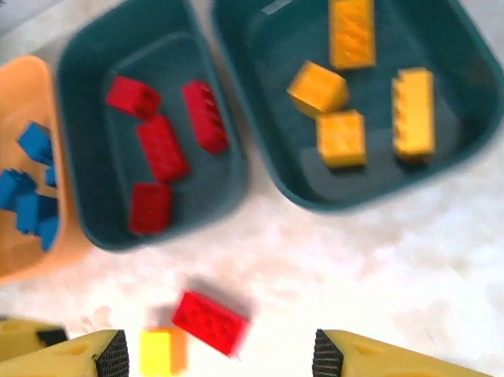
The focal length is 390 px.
If the box drawn around the yellow-orange lego @ (x=352, y=22) is expanded until it covers the red lego brick @ (x=213, y=324) too, which vertical edge of the box stays where it was, the left or right one?
A) left
B) right
Answer:
B
Using screen coordinates where y increases downward, is the dy needed to move a cursor from the yellow-orange lego @ (x=352, y=22) to the red lego brick @ (x=213, y=324) negative or positive?
A) negative
B) positive
Answer:
B
If paper is unrolled rightward across the image from beyond both, which of the yellow-orange lego @ (x=352, y=22) or the red lego brick @ (x=213, y=324) vanishes under it second?
A) the red lego brick
B) the yellow-orange lego
Answer:
B
If someone viewed this photo upside down, would the yellow-orange lego @ (x=352, y=22) look higher than the red lego brick @ (x=213, y=324) to them?
A) no
B) yes
Answer:
A
